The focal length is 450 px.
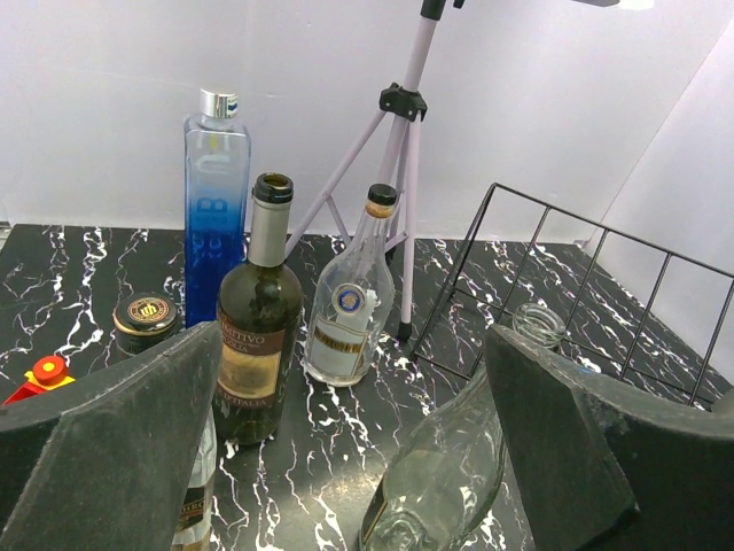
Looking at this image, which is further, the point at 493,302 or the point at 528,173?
the point at 528,173

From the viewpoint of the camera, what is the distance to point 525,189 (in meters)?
0.92

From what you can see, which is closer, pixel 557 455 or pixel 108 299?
pixel 557 455

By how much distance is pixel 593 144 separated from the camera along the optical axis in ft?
2.93

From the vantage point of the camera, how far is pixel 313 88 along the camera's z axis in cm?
68.5

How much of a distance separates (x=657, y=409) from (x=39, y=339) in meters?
0.61

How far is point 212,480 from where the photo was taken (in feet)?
0.95

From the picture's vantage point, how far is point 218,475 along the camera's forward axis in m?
0.44

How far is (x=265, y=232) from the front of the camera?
34.3cm

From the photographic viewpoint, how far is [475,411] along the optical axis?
286mm

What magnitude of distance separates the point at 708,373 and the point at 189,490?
0.85m

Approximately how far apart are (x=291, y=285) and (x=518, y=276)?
0.62 m

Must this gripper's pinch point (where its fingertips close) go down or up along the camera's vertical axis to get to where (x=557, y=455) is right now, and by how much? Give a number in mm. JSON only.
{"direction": "down", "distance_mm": 20}

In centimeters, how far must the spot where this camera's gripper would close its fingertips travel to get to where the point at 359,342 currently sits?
36.7

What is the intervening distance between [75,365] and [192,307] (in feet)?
0.47

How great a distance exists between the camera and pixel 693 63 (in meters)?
0.84

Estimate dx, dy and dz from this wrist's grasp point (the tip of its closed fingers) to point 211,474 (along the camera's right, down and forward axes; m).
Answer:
(-0.091, 0.105, 0.131)

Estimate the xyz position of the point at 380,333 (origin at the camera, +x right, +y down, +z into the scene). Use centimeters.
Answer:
(2.5, 6.4, 52.9)

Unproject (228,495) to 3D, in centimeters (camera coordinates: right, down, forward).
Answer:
(-12.5, 20.7, 42.8)

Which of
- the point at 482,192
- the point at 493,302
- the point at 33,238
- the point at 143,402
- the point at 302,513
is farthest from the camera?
the point at 482,192

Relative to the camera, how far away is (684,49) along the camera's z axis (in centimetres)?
81.5

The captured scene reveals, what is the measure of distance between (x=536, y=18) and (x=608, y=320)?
53.4cm

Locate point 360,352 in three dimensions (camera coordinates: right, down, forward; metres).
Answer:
(0.002, 0.086, 0.527)

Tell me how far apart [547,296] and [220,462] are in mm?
647

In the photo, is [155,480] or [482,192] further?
[482,192]

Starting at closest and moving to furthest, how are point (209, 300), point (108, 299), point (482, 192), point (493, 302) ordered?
point (209, 300), point (108, 299), point (493, 302), point (482, 192)

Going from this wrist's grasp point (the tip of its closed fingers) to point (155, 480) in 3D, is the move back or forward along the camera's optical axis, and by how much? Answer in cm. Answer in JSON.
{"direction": "back", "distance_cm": 4.9}
